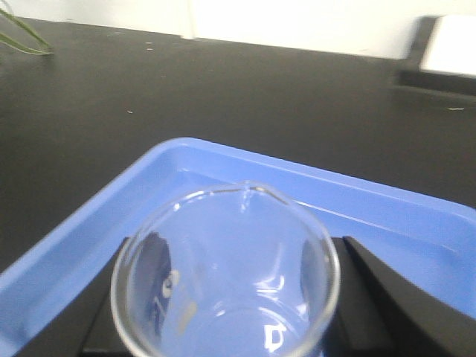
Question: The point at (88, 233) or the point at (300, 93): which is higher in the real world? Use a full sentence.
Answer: The one that's higher is the point at (88, 233).

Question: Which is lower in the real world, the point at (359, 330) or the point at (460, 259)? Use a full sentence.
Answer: Of the point at (359, 330) and the point at (460, 259), the point at (460, 259) is lower.

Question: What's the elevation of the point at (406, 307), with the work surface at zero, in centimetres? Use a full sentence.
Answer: The point at (406, 307) is 19 centimeters above the work surface.

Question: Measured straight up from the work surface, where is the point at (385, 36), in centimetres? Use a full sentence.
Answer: Measured up from the work surface, the point at (385, 36) is at 6 centimeters.

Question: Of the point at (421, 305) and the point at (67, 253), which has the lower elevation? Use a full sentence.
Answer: The one that's lower is the point at (67, 253).

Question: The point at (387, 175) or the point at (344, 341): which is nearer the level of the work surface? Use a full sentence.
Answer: Of the point at (387, 175) and the point at (344, 341), the point at (387, 175) is lower.

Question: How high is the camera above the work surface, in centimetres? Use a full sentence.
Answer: The lens's height over the work surface is 26 centimeters.

